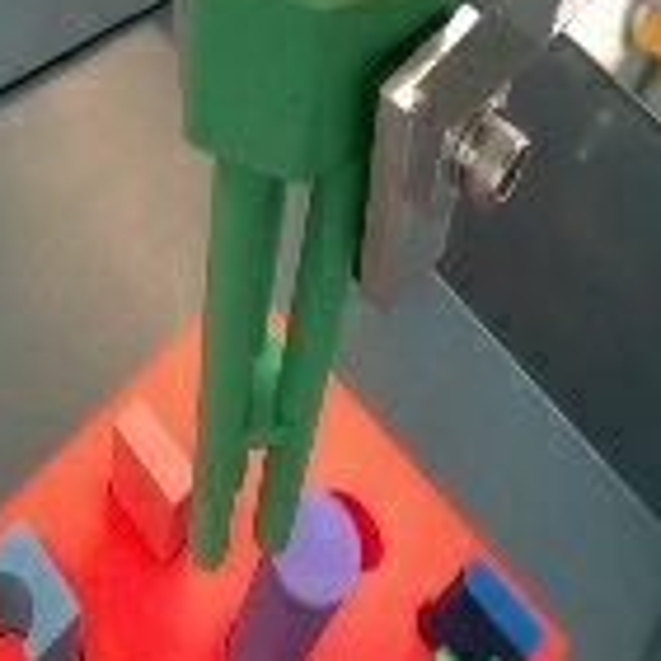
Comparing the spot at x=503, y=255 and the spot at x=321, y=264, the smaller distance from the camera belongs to the spot at x=321, y=264.
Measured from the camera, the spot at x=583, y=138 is 46.1 cm away.
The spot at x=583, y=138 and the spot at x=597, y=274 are 6.6 cm apart.
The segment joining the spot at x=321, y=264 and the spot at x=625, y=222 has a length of 35.0 cm.
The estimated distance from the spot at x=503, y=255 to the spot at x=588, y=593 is 17.1 cm.
